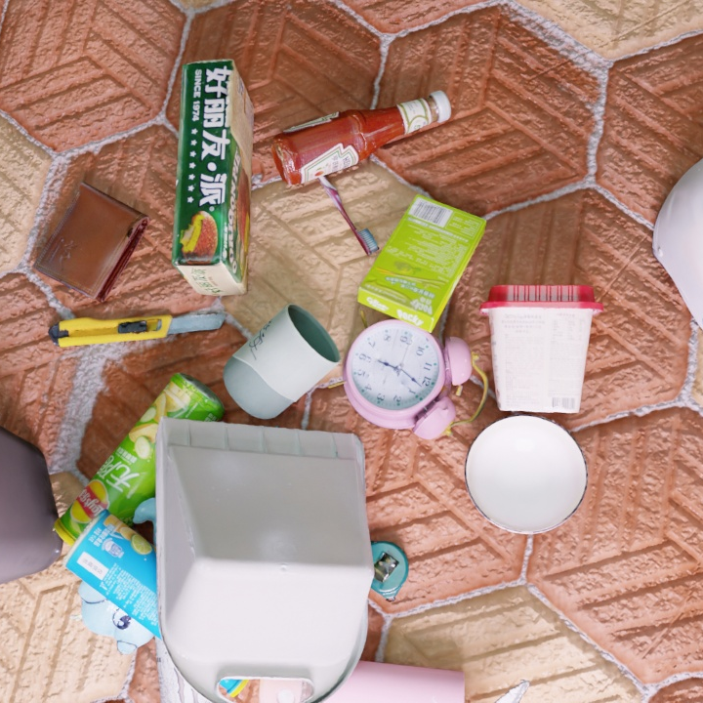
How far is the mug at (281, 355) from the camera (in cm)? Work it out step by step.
Edges: (237, 404), (322, 326)
True size across the view ≈ 12.5 cm
Apparent size = √((322 - 237)² + (404 - 326)²) = 115 px
Focal length ≈ 900 px
Depth = focal length × true size / apparent size = 900 × 12.5 / 115 = 97.8 cm
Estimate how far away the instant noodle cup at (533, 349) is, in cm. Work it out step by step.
Edges: (541, 284), (541, 413)
True size across the view ≈ 13.0 cm
Apparent size = 413 - 284 = 129 px
Depth = focal length × true size / apparent size = 900 × 13.0 / 129 = 90.7 cm
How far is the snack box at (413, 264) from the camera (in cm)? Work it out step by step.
Edges: (449, 206), (392, 317)
True size across the view ≈ 13.3 cm
Apparent size = √((449 - 392)² + (317 - 206)²) = 125 px
Depth = focal length × true size / apparent size = 900 × 13.3 / 125 = 95.8 cm
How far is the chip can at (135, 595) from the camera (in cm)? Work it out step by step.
Edges: (75, 541), (248, 682)
True size across the view ≈ 21.8 cm
Apparent size = √((248 - 75)² + (682 - 541)²) = 223 px
Depth = focal length × true size / apparent size = 900 × 21.8 / 223 = 88.0 cm
